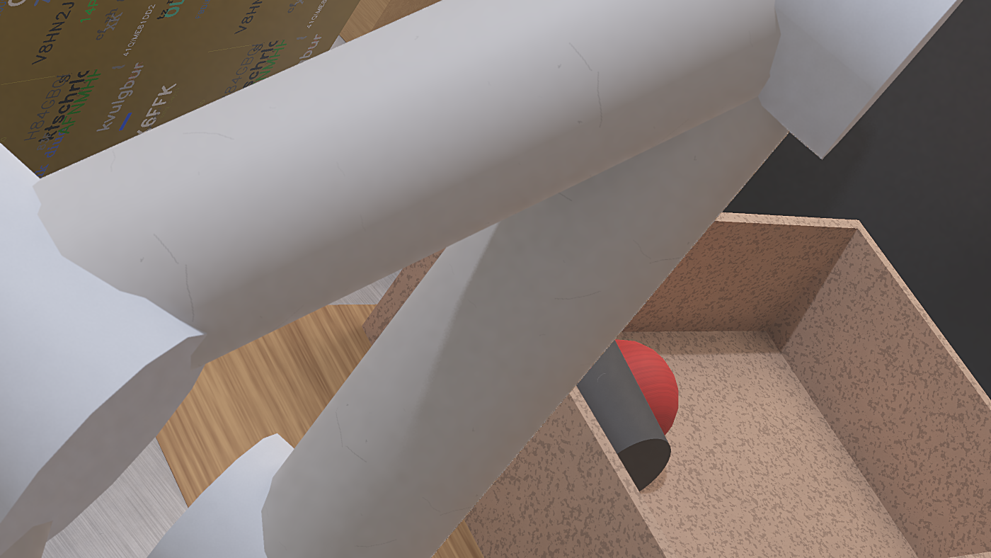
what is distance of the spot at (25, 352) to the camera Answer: 53 centimetres
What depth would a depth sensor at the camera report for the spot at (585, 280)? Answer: 70 centimetres
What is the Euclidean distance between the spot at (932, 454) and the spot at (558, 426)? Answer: 39 centimetres
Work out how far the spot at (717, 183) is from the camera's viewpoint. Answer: 68 centimetres
